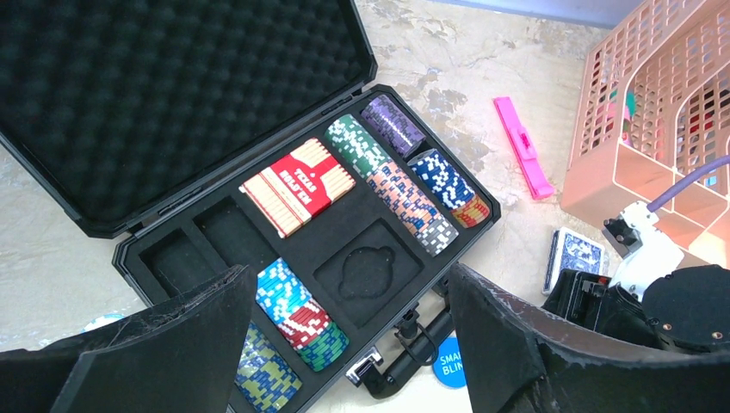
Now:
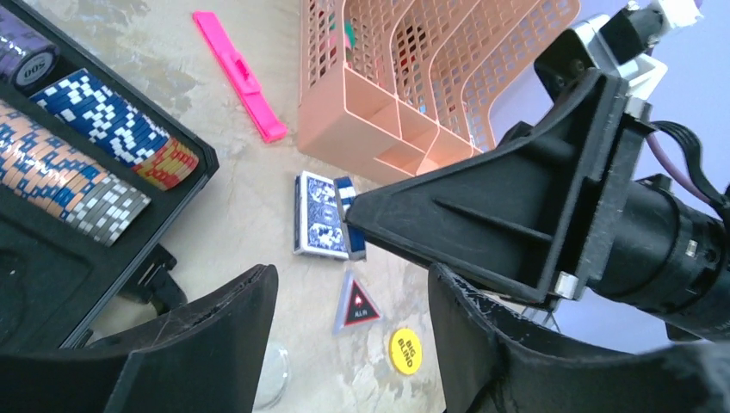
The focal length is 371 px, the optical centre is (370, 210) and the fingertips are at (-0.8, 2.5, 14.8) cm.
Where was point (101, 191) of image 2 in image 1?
[436, 224]
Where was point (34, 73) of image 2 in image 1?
[413, 152]
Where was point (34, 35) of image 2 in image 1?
[418, 132]
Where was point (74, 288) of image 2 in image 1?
[413, 276]
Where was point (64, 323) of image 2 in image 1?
[407, 294]
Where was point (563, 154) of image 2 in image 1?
out of view
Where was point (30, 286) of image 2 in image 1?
[395, 269]
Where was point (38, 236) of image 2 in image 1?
[402, 243]
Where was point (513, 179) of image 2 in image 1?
out of view
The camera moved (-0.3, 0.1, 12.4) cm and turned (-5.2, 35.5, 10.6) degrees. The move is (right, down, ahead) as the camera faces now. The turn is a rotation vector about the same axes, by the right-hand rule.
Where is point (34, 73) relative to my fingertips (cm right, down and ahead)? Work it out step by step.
Match in image 1: (413, 152)
Lens distortion: small
Corrected for the turn = (413, 152) rotated by (5.2, -35.5, -10.6) degrees = (147, 121)
Parallax in x = 147 - 34 = 113 px
Pixels from centre = 147 - 370 = -223 px
Depth = (focal length * move right - pixels from centre * move ahead) / parallax = (371 * (-0.3) - (-223) * 12.4) / 113 = (-111.3 - (-2765.2)) / 113 = 2653.9 / 113 = 23.5 cm
Right of the camera: about -21.5 cm
Down from the camera: about -8.7 cm
From the fingertips = (right, down, depth) - fingertips = (-21.5, -8.7, 23.5) - (-0.8, 2.5, 14.8) = (-20.7, -11.2, 8.7) cm
Would closing now pinch that exact spot? no
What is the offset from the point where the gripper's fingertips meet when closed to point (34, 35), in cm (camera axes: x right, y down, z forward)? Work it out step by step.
Match in image 1: (418, 132)
Lens distortion: small
Corrected for the turn = (418, 132) rotated by (5.2, -35.5, -10.6) degrees = (148, 97)
Parallax in x = 148 - 34 = 114 px
Pixels from centre = 148 - 370 = -222 px
Depth = (focal length * move right - pixels from centre * move ahead) / parallax = (371 * (-0.3) - (-222) * 12.4) / 114 = (-111.3 - (-2752.8)) / 114 = 2641.5 / 114 = 23.2 cm
Right of the camera: about -21.2 cm
Down from the camera: about -11.0 cm
From the fingertips = (right, down, depth) - fingertips = (-21.2, -11.0, 23.2) - (-0.8, 2.5, 14.8) = (-20.4, -13.5, 8.4) cm
Would closing now pinch that exact spot? no
